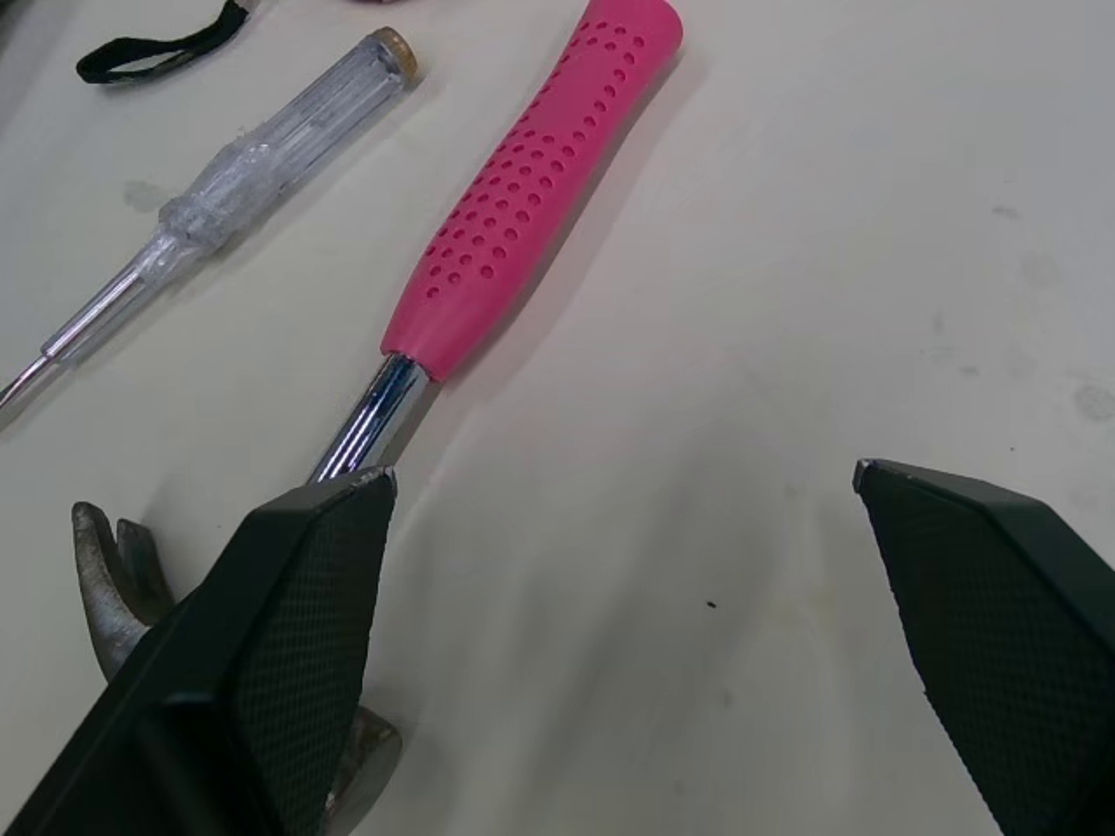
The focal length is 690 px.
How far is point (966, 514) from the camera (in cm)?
7.5
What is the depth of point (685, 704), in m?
0.115
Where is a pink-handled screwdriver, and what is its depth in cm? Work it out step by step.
Pixel: (485, 251)
Edge pixels: (450, 215), (534, 271)
Apparent size = √((534 - 450)² + (271 - 215)²) = 101 px
True size ≈ 2.1 cm
Depth = focal length × true size / apparent size = 690 × 2.1 / 101 = 14.3 cm
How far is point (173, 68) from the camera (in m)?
0.189
